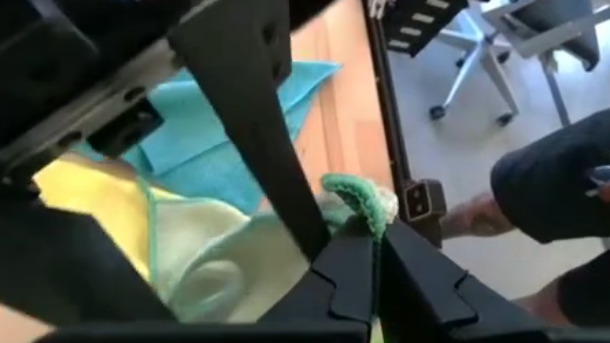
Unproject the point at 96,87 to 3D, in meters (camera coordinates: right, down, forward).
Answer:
(-0.052, -0.021, 0.114)

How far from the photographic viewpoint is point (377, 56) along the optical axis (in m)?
0.662

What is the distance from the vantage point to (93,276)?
0.116 m

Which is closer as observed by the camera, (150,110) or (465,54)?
(150,110)

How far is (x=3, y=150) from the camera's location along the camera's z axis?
0.112 meters

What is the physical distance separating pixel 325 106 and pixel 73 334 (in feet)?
1.845

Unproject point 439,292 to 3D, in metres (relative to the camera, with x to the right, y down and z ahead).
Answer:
(0.020, 0.018, 0.066)

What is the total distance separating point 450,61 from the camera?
6.316ft

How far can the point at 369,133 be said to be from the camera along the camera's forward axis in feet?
1.968

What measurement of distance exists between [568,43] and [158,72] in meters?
1.634

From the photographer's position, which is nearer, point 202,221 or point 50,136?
point 50,136

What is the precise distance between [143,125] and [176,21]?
4.0 centimetres

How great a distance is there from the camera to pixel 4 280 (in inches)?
4.15

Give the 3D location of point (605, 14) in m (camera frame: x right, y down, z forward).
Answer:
(0.887, -0.463, 1.228)

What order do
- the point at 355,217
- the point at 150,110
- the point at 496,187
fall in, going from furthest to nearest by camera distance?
1. the point at 496,187
2. the point at 150,110
3. the point at 355,217

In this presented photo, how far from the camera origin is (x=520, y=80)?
2.068 metres

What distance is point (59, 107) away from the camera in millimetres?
113

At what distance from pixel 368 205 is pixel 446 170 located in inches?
65.39

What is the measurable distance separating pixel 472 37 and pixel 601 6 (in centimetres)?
61.0

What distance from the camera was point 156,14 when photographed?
0.371ft

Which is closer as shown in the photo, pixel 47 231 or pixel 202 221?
pixel 47 231

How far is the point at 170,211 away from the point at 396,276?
0.405 metres

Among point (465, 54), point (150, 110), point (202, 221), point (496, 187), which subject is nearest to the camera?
point (150, 110)
